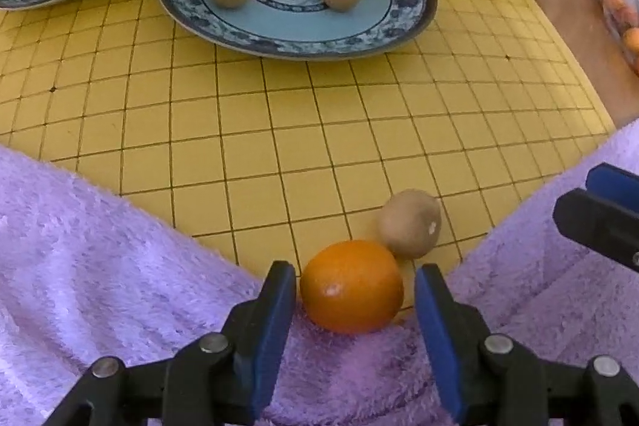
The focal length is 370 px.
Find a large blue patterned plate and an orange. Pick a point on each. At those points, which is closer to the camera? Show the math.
Large blue patterned plate: at (284, 22), depth ≈ 19.1 cm
Orange: at (352, 289), depth ≈ 11.3 cm
Compare the depths: 11.3 < 19.1
Answer: orange
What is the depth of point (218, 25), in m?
0.176
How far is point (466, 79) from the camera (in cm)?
21.1
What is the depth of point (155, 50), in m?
0.171
